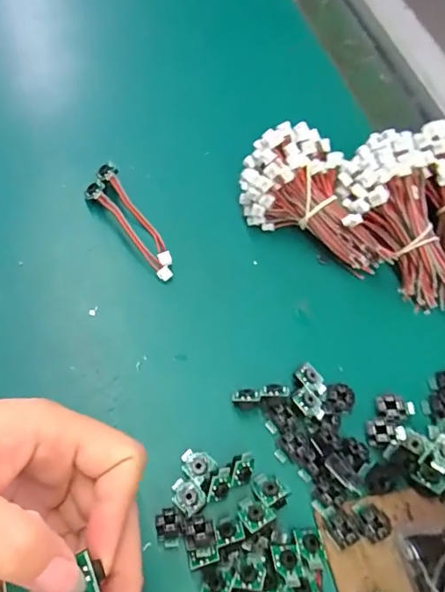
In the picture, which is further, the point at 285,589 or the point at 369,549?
the point at 369,549

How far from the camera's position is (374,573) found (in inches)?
9.97

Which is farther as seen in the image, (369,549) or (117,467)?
(369,549)

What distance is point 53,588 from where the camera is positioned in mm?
143

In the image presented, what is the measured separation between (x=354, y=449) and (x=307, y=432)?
0.94 inches

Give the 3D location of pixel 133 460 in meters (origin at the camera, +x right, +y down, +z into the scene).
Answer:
(-0.033, 0.060, 0.173)

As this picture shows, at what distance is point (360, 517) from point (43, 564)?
17.1 cm

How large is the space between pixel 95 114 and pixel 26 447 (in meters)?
0.519

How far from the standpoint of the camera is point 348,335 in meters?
0.333

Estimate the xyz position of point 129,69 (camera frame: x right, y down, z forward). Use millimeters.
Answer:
(-108, -249, 538)

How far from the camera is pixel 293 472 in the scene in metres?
0.269

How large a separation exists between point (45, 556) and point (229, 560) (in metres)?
0.123

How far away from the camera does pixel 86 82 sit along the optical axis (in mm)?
542

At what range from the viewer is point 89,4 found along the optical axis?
0.483m

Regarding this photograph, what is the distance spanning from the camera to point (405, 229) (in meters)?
0.322

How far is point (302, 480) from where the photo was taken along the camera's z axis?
267 mm

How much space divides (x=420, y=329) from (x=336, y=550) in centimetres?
14.5

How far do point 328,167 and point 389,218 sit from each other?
4.8cm

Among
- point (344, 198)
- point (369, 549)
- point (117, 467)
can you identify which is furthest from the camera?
point (344, 198)

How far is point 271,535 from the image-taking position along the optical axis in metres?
0.248

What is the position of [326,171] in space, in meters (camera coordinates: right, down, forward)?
(0.060, -0.076, 0.322)

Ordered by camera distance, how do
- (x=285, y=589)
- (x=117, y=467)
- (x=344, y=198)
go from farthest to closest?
(x=344, y=198), (x=285, y=589), (x=117, y=467)
